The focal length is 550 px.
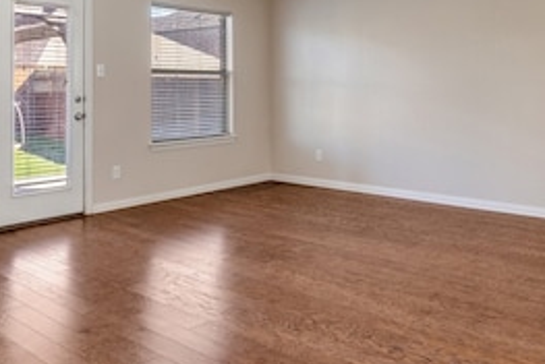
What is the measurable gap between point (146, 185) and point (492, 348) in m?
3.79

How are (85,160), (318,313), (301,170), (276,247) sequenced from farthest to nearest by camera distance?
1. (301,170)
2. (85,160)
3. (276,247)
4. (318,313)

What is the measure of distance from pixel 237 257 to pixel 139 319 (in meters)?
1.14

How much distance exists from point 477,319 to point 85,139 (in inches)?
141

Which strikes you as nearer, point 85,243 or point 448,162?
point 85,243

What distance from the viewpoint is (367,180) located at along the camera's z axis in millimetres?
6262

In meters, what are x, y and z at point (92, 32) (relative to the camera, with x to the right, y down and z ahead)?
(-1.66, -1.39, 4.89)

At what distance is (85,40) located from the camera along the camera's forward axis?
4.86 meters

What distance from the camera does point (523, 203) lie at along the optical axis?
5.21 meters

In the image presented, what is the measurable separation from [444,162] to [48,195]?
3.77 metres

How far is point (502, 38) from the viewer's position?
5.07m

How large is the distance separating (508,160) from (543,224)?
66 cm

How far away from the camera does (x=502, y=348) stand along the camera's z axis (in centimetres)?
269

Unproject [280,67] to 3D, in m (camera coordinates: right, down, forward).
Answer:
(0.10, -1.47, 6.78)

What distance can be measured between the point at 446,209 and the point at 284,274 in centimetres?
241

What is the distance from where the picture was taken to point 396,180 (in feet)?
19.7

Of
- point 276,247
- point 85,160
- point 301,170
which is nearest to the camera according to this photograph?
point 276,247

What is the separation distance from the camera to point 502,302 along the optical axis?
10.6 ft

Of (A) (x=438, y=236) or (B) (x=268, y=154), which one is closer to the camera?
(A) (x=438, y=236)

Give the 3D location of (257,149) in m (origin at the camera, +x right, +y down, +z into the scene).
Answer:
(-0.18, -0.44, 6.90)

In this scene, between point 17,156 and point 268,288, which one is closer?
point 268,288

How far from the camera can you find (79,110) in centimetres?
492

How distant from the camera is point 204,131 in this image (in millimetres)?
6333
